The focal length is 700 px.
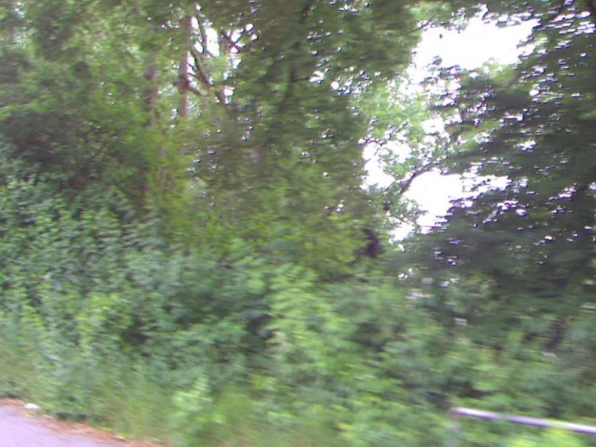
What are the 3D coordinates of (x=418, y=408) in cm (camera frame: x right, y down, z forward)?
(91, 136, 520)

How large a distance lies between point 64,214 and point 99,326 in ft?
8.08

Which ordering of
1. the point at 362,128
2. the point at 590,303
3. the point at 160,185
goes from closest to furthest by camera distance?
the point at 590,303
the point at 362,128
the point at 160,185

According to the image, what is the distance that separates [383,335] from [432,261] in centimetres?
155

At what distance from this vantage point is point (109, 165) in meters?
9.13

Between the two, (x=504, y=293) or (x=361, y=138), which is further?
(x=361, y=138)

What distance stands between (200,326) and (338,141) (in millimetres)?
2302

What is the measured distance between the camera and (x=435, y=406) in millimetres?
5209

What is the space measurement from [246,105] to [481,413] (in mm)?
4639

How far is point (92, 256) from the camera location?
312 inches

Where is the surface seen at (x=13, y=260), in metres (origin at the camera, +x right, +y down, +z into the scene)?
(-3.23, 0.45, 8.90)

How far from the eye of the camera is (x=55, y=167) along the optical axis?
30.5ft

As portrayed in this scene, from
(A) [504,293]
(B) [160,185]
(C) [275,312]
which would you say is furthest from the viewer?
(B) [160,185]

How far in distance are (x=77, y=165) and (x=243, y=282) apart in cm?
362

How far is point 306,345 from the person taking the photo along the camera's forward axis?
16.7 feet

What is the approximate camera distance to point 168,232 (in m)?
8.80

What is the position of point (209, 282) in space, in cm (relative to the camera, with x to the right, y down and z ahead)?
(-80, 54, 681)

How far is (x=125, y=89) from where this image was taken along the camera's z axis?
10977mm

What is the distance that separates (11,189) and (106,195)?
38.5 inches

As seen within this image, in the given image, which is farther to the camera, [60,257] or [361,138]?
[361,138]

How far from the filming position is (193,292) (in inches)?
269

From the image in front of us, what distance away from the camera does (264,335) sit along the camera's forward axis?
6.53 meters

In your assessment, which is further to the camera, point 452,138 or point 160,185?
point 160,185
